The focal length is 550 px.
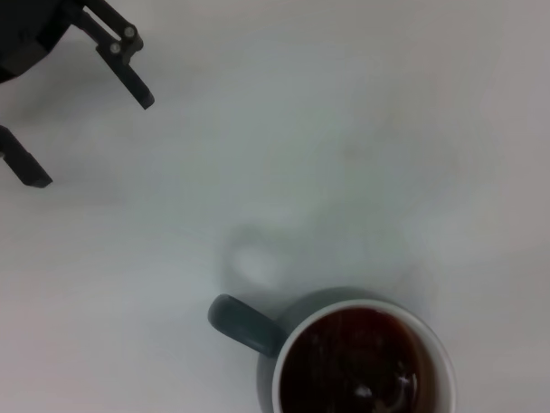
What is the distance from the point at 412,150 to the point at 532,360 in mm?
145

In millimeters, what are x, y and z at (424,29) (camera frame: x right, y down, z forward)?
(99, -117, 365)

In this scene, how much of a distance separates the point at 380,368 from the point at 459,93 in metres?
0.181

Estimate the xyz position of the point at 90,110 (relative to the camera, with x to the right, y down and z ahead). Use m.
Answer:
(-0.114, -0.059, 0.346)

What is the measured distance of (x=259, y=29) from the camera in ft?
1.181

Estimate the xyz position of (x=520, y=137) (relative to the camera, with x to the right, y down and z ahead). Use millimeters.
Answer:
(158, -45, 353)

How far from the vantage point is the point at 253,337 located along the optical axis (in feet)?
0.956

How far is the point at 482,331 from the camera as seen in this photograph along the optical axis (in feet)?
1.083

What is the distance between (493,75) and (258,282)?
0.669 ft

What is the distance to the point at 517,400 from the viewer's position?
323 millimetres

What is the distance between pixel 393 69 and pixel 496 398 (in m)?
0.212

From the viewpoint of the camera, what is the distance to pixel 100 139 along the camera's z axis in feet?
1.124

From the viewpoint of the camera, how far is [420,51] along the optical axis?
361mm

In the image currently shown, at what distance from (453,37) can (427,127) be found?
0.213 ft

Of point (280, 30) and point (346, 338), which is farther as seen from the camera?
point (280, 30)

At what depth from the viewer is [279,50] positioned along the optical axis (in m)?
0.358

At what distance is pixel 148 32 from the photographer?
35.7 cm

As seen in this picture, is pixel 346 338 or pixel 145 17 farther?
pixel 145 17

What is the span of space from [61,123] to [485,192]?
26.7 cm

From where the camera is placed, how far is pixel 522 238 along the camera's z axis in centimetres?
34.1
